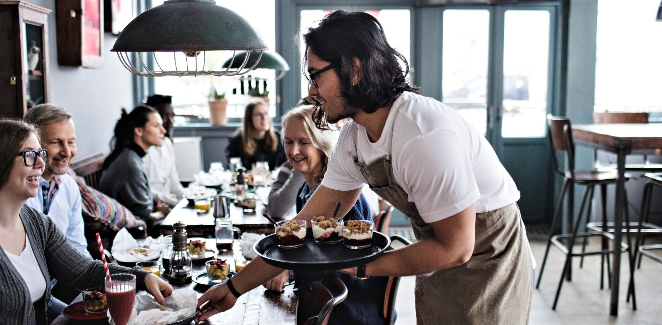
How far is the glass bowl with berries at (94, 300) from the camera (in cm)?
167.7
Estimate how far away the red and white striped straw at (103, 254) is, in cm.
160.3
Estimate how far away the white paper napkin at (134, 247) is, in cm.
234.0
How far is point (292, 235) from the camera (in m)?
1.55
